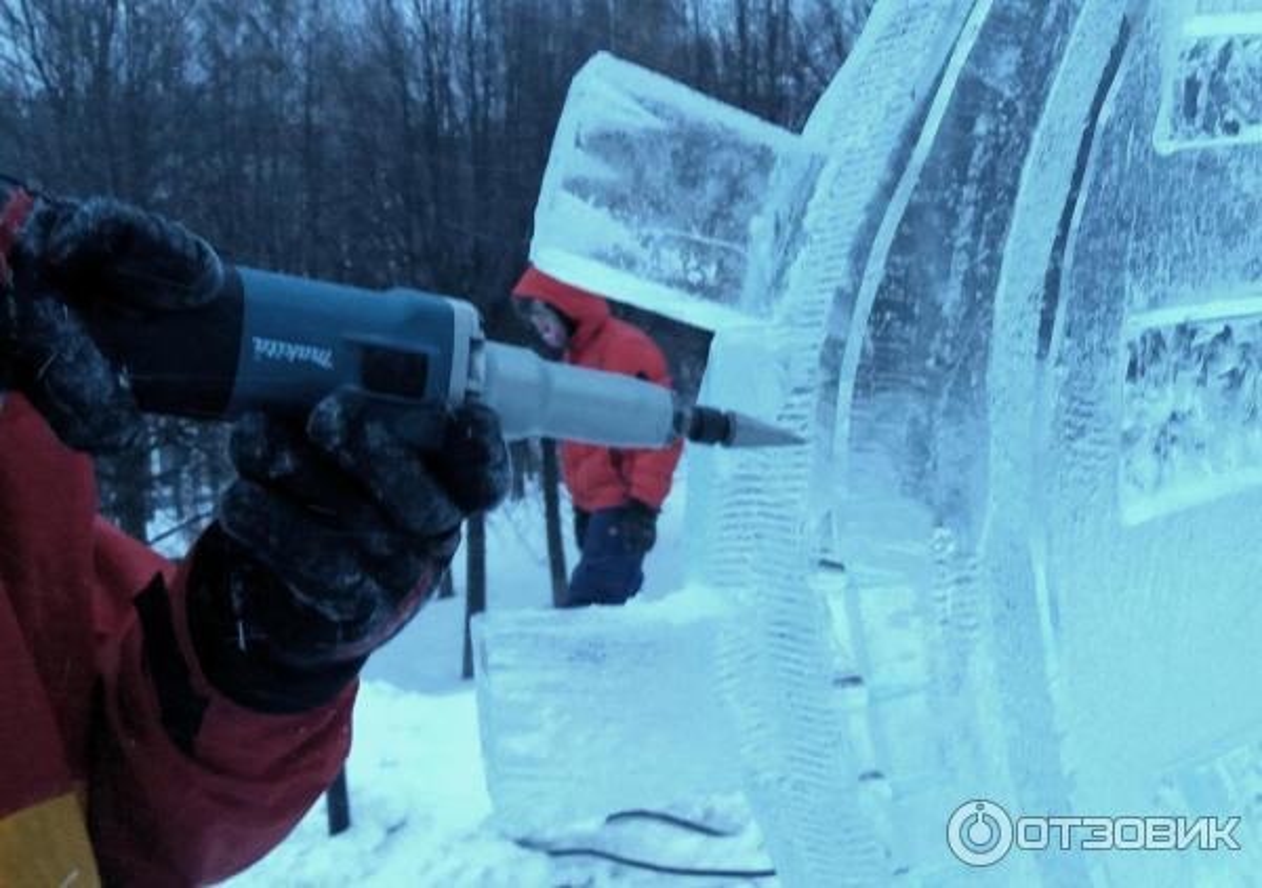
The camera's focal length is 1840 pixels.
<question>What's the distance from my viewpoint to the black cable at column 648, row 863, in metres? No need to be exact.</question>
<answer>4.01</answer>
